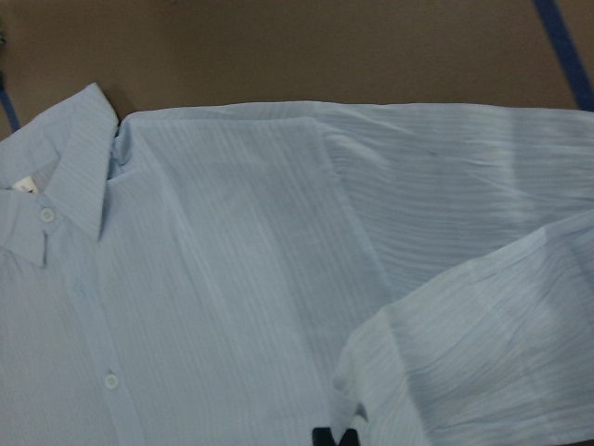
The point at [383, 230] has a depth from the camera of 11 inches.
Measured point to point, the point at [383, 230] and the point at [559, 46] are 6 inches apart.
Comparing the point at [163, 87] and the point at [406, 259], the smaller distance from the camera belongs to the point at [406, 259].
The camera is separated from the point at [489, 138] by 10 inches.
